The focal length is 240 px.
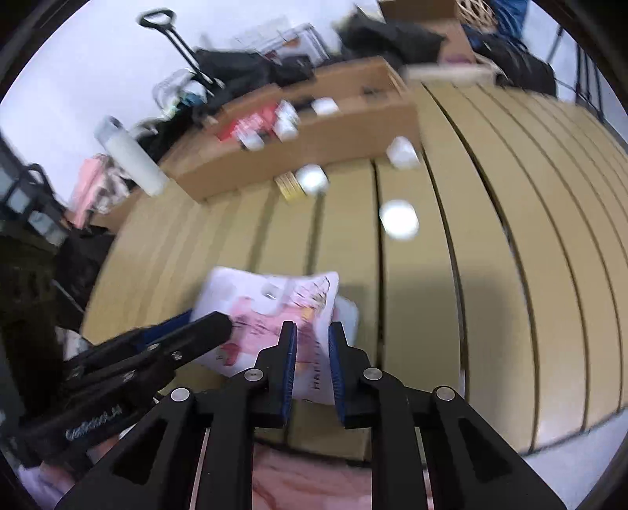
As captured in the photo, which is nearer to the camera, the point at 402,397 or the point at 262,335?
the point at 402,397

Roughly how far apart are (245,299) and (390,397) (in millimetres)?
116

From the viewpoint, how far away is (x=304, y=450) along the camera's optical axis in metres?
0.126

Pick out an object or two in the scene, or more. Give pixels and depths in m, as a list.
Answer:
- white cap (312, 179): 0.238 m
- cardboard box (314, 145): 0.225 m
- yellow block (289, 186): 0.249 m

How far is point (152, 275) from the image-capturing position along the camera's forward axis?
0.290 m

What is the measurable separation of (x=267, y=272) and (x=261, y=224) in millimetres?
62

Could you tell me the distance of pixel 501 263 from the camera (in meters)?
0.138

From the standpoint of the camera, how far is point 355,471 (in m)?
0.109

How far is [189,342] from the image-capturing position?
4.64 inches

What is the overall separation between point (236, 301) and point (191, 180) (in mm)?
209

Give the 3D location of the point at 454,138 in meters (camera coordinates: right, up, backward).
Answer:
(0.170, 0.151, -0.217)

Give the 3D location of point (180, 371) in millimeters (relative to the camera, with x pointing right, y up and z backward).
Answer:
(-123, -100, -191)

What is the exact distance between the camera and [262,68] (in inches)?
21.26

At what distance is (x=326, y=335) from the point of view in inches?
4.93

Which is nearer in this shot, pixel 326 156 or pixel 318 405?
pixel 318 405

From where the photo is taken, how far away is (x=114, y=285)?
1.119 ft

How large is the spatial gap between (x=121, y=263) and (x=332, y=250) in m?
0.422

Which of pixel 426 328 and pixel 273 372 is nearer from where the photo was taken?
pixel 273 372
